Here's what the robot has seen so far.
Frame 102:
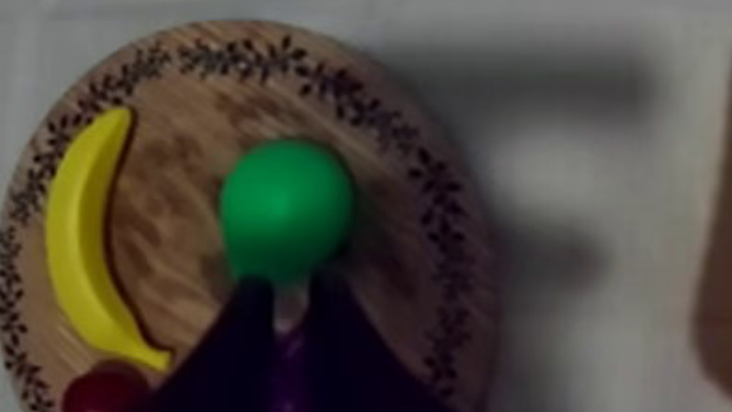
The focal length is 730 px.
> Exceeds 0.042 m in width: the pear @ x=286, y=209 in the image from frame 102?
yes
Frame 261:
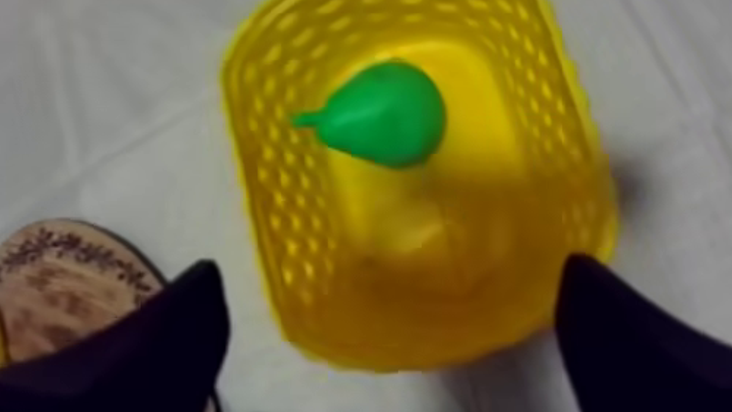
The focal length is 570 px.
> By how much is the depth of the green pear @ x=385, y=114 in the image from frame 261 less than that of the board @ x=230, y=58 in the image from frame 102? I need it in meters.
0.054
